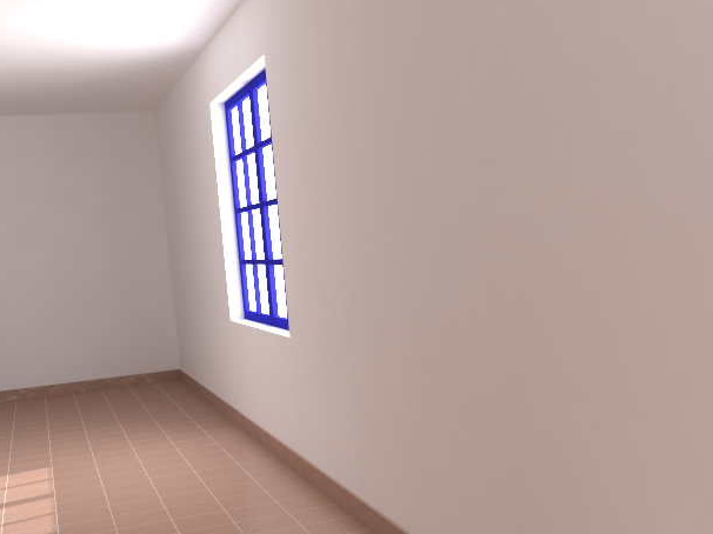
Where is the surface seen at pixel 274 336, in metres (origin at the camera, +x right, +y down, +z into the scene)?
(-0.44, 0.38, 5.70)

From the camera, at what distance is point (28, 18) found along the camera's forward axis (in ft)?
18.9

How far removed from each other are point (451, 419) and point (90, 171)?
23.1ft

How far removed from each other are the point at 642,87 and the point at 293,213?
10.1ft

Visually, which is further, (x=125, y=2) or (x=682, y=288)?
(x=125, y=2)

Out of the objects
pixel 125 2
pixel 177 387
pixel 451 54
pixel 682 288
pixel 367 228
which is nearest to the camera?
pixel 682 288

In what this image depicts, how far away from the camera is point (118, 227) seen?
973 centimetres

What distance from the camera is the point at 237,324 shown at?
6771 mm

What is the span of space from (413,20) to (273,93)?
2006mm

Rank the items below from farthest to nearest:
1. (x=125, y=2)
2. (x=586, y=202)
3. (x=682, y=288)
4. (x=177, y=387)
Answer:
(x=177, y=387) → (x=125, y=2) → (x=586, y=202) → (x=682, y=288)

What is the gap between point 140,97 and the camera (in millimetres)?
8885

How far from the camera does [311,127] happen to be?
458 centimetres

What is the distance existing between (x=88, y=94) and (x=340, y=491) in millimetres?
5033

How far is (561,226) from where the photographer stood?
2462 mm

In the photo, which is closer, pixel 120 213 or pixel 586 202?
pixel 586 202

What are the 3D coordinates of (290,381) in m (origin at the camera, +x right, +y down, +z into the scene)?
(-0.34, 0.60, 5.45)

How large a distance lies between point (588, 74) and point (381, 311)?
1.74 metres

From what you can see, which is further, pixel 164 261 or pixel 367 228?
pixel 164 261

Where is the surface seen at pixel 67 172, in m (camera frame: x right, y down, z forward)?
(-2.57, -0.84, 9.59)

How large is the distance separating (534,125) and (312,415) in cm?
279

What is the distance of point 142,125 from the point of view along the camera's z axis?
979 centimetres

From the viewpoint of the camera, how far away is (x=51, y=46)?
21.5 ft

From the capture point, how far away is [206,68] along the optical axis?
696 cm
